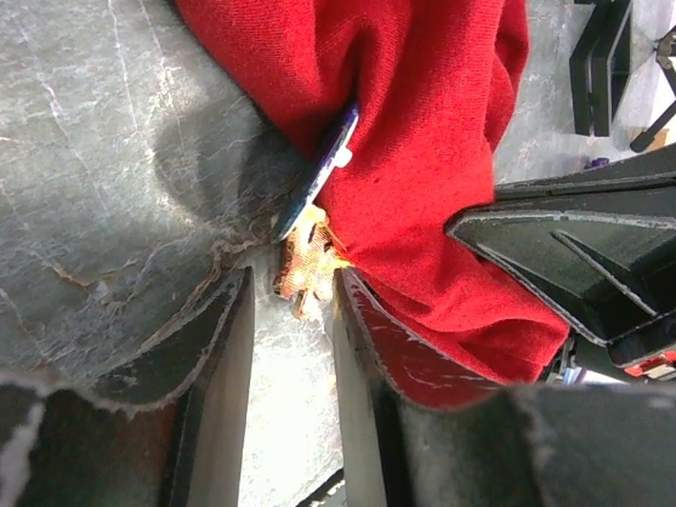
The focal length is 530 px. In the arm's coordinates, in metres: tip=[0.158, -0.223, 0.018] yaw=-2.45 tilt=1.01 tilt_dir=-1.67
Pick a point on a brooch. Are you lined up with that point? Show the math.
Brooch: at (312, 258)
Where the gripper would land if lowered vertically: (261, 273)
Offset right in the picture ~ 0.014 m
Offset up in the picture ~ 0.003 m
Picture right, in the arm's axes = (cos(yaw), sin(yaw)) = (cos(-2.45), sin(-2.45)) = (-0.770, -0.638)
Picture up, in the arm's axes = (-sin(yaw), cos(yaw)) = (0.638, -0.770)
Move = offset right * picture right + offset up * picture up = 0.014 * (-0.770, -0.638) + 0.003 * (0.638, -0.770) = (-0.009, -0.011) m
New position = tip + move = (0.158, -0.223) + (-0.009, -0.011) = (0.149, -0.234) m
Length of the move = sqrt((-0.009)**2 + (-0.011)**2) = 0.014 m
Lined up (within 0.02 m)? 0.014 < 0.02, so yes
